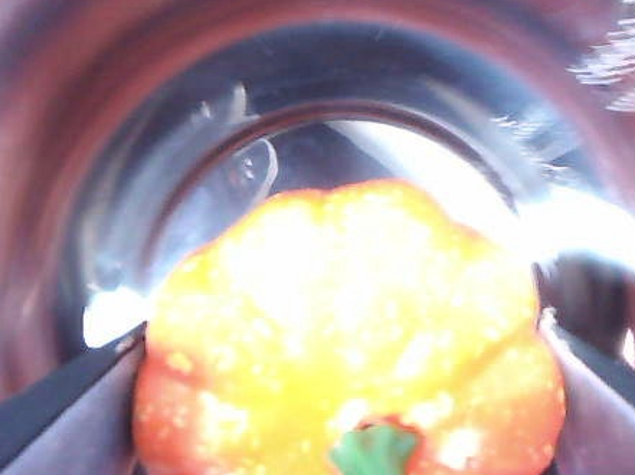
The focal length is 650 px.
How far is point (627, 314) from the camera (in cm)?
17.8
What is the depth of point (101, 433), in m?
0.088
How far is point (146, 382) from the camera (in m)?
0.098
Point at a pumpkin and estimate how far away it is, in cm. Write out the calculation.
Pixel: (349, 359)
Edges: (140, 369), (557, 369)
Span in pixels = 557 - 140 = 417 px
True span ≈ 6.4 cm
Distance from the camera = focal length × true span / span in pixels = 650 × 6.4 / 417 = 10.0 cm
